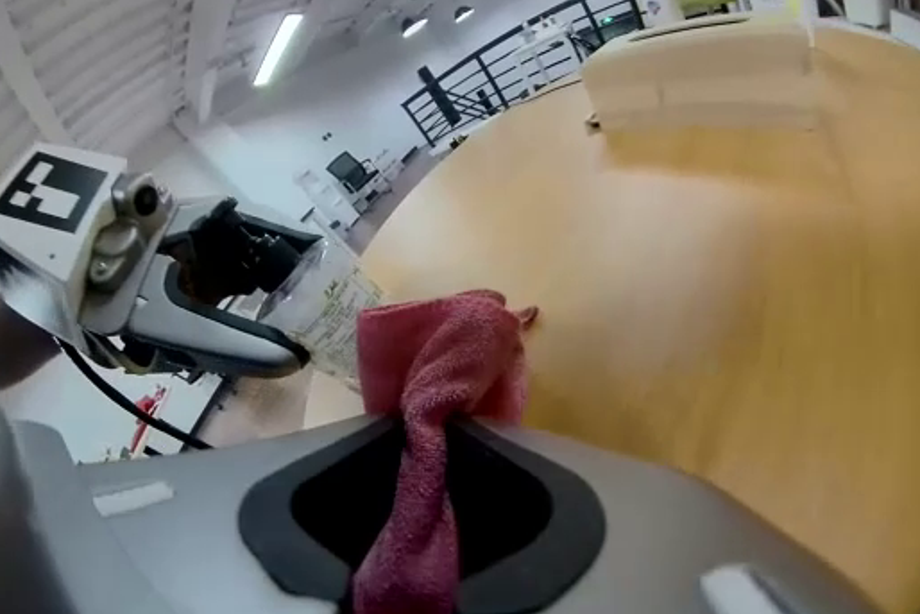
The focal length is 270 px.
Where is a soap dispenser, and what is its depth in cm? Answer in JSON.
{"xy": [317, 303], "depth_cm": 13.1}
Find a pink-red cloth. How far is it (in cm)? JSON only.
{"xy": [425, 367], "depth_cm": 10.8}
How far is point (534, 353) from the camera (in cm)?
15.5
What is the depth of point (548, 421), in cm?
12.3
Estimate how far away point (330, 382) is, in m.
0.267
